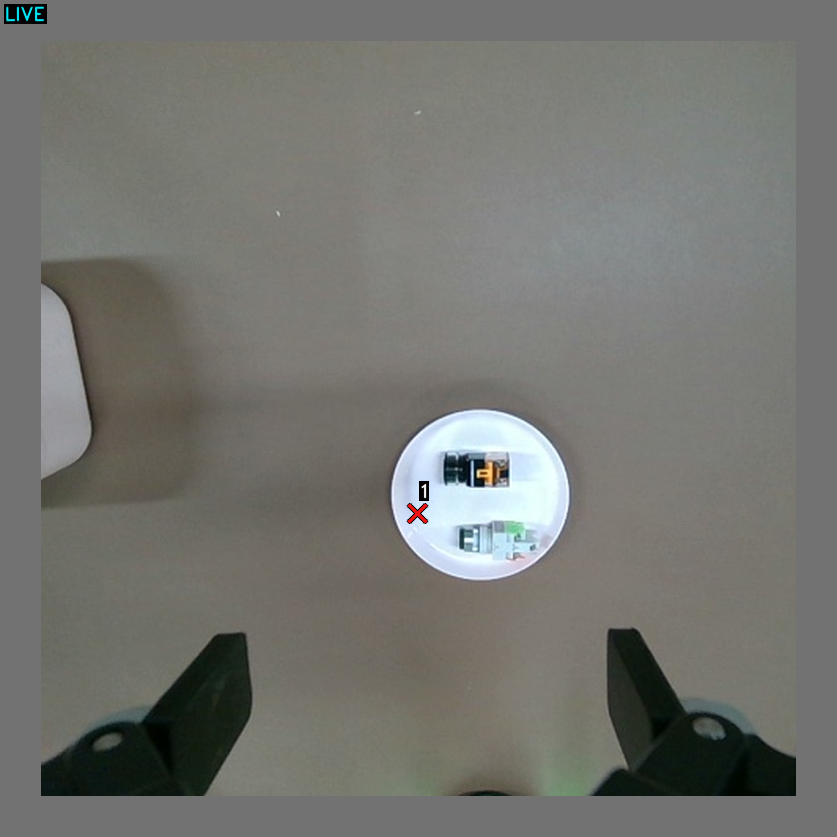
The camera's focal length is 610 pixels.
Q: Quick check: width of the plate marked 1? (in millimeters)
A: ~186 millimetres.
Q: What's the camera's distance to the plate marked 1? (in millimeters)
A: ~652 millimetres.
